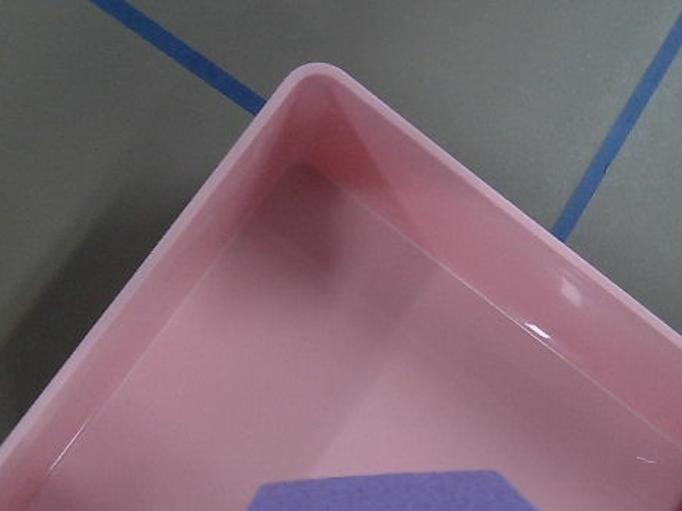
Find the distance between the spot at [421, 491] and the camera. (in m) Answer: Maybe 0.118 metres.
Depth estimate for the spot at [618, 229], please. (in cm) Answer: 36.6 centimetres, roughly.
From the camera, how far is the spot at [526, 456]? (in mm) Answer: Roughly 348 millimetres from the viewpoint.
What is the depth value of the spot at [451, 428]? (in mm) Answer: I'd estimate 345 millimetres.
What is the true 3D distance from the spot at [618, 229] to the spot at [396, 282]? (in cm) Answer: Roughly 12.6 centimetres in a straight line.
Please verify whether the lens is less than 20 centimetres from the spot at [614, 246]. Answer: no
